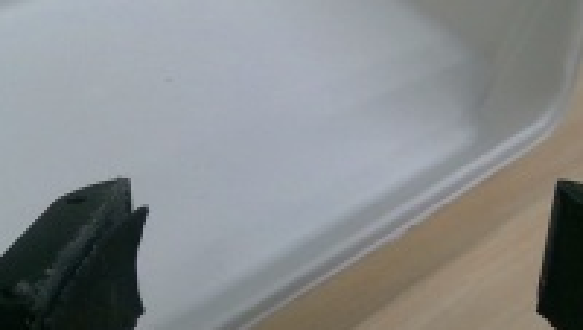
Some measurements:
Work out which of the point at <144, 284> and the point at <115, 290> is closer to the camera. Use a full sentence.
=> Of the point at <144, 284> and the point at <115, 290>, the camera is closer to the point at <115, 290>.
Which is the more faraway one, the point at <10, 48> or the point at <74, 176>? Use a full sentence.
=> Depth comparison of the point at <10, 48> and the point at <74, 176>: the farther is the point at <10, 48>.
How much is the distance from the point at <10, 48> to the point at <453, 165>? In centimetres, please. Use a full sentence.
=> A straight line from the point at <10, 48> to the point at <453, 165> would be 17.4 cm long.
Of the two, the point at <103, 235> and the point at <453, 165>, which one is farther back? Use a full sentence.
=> Of the point at <103, 235> and the point at <453, 165>, the one sitting further away is the point at <453, 165>.
